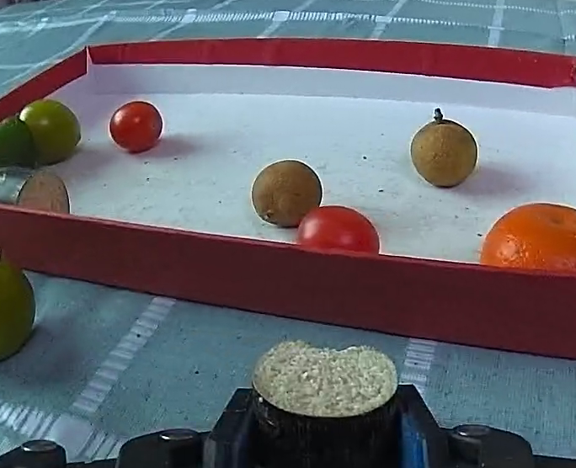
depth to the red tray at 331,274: 0.188m.
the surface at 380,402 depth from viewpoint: 0.117m.
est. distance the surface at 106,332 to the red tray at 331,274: 0.080m.
